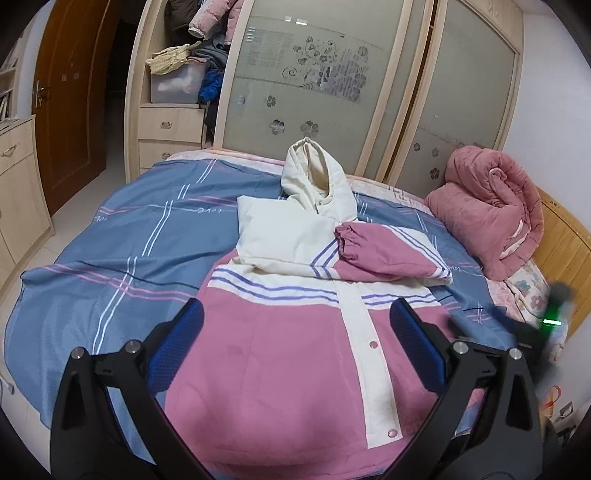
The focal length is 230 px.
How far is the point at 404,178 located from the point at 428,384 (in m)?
1.365

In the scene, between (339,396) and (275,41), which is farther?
(275,41)

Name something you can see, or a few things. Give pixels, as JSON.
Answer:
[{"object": "frosted glass wardrobe doors", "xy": [306, 81]}, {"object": "dark brown wooden door", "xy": [74, 103]}, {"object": "green light", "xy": [551, 321]}]

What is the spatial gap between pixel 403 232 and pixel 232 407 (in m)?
0.571

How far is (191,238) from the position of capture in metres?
0.451

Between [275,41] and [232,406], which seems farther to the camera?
[275,41]

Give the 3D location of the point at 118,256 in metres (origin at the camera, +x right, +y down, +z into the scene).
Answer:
(-0.348, 0.043, 0.344)

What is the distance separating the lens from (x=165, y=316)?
28.4 cm

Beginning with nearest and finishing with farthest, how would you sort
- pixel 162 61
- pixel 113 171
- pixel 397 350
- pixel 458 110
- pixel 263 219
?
pixel 397 350 → pixel 263 219 → pixel 162 61 → pixel 458 110 → pixel 113 171

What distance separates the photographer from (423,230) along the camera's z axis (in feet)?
2.675

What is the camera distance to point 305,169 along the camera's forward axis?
742mm

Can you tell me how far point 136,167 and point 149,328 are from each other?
128.1 centimetres

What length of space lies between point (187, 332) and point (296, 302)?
30.8 cm

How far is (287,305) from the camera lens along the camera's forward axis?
375mm

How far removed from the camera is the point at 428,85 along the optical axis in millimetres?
891

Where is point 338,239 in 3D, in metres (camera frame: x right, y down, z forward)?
(0.105, 0.012, 0.554)

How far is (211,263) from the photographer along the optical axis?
15.90 inches

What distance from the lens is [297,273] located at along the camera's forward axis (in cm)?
44.2
